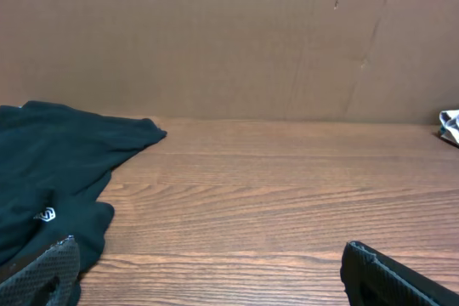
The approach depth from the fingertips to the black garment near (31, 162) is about 275 millimeters.
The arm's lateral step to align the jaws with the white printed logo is 184 millimeters to the left.
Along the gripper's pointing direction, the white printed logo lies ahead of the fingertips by 171 millimeters.
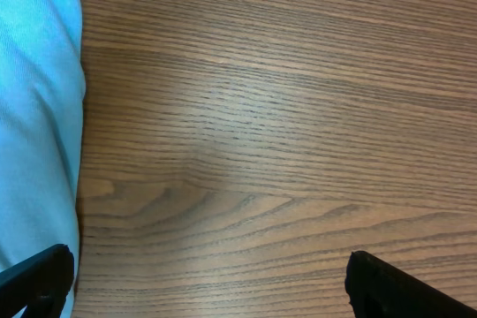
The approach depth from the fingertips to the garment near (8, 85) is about 99 millimeters.
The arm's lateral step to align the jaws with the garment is 120 millimeters to the left.
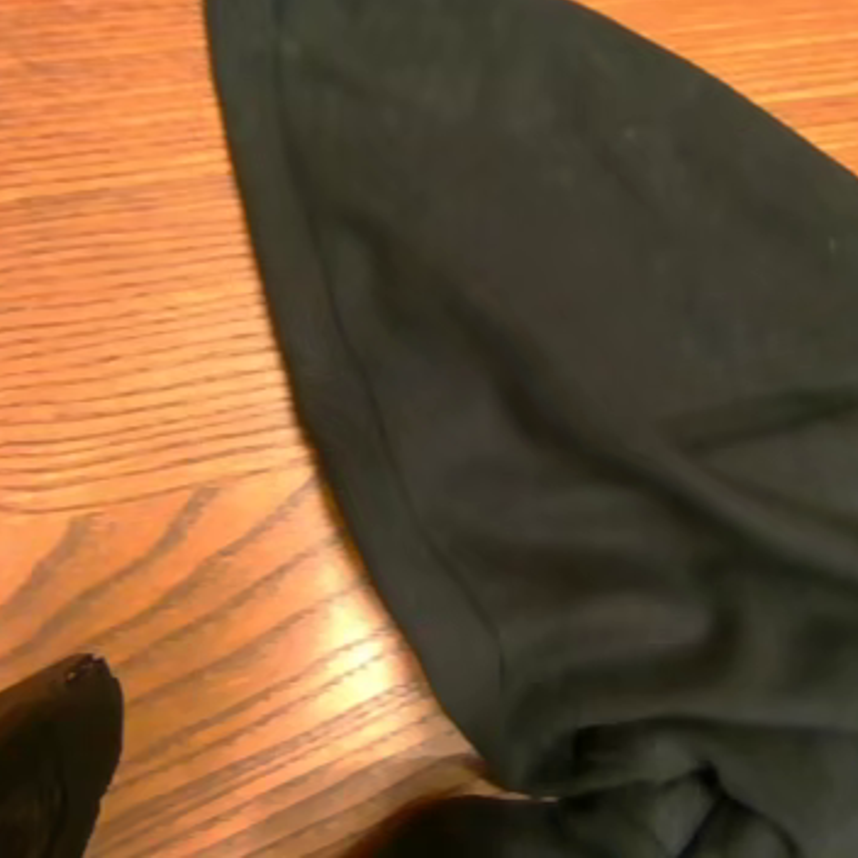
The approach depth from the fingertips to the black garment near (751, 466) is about 138 millimeters.
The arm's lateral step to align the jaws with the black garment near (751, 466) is 76 millimeters to the right.
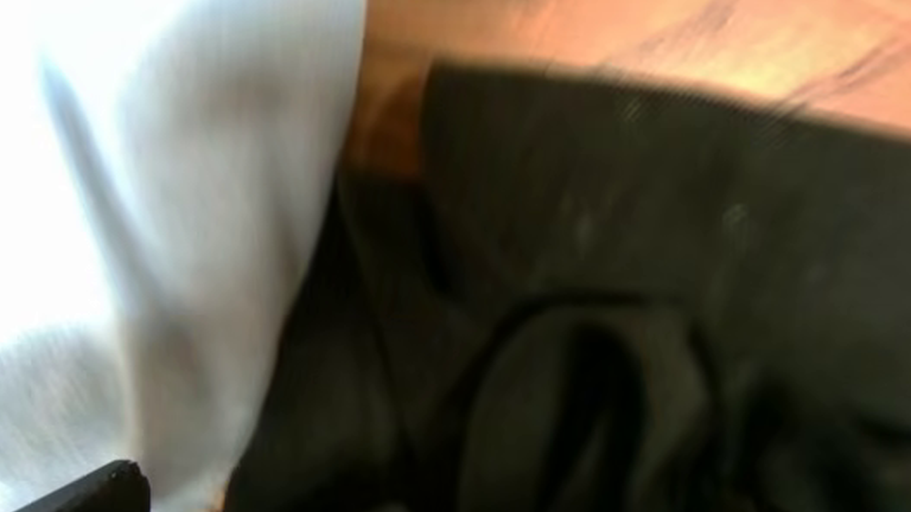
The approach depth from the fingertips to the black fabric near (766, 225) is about 29 millimeters.
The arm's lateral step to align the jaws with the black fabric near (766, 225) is 66 millimeters to the right.
